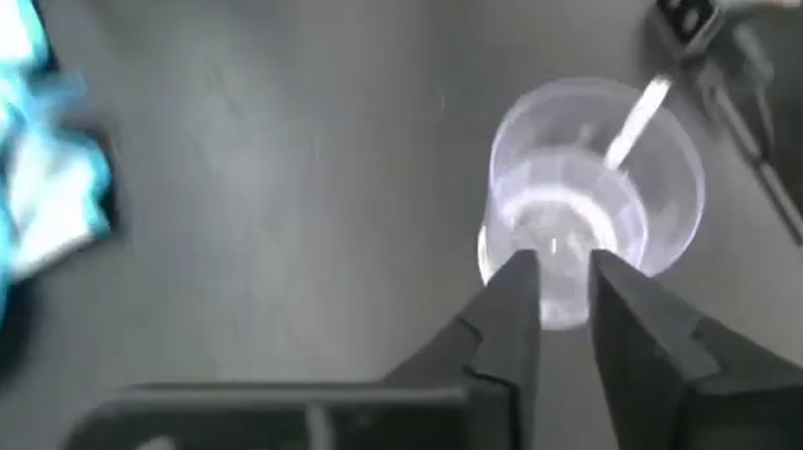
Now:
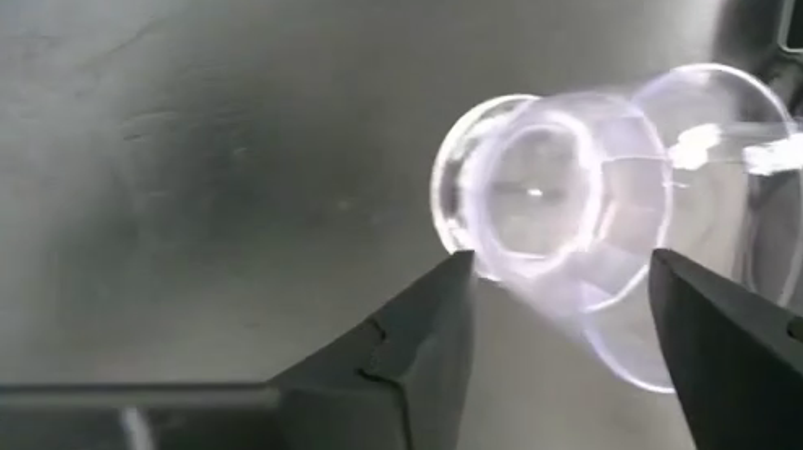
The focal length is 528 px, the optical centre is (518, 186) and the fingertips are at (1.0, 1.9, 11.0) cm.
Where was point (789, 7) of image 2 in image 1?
[664, 28]
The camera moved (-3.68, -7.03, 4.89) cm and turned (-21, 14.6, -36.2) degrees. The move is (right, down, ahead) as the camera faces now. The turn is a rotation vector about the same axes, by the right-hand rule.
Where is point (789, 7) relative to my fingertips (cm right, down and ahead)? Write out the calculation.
Same point in image 1: (664, 28)
Lens distortion: small
With the camera's turn undone = (664, 28) rotated by (21, -14.6, 36.2) degrees = (678, -92)
Disparity in x = 678 - 789 = -111 px
Pixels from centre = 678 - 518 = 160 px
Depth = (focal length * move right - pixels from centre * move ahead) / disparity = (528 * (-3.68) - 160 * 4.89) / (-111) = (-1943.04 - 782.4) / (-111) = -2725.44 / (-111) = 24.6 cm
Right of the camera: about 12.8 cm
Down from the camera: about -8.4 cm
Offset = (right, down, depth) - fingertips = (12.8, -8.4, 24.6) - (1.0, 1.9, 11.0) = (11.8, -10.3, 13.6) cm
Would closing now pinch that exact spot? no
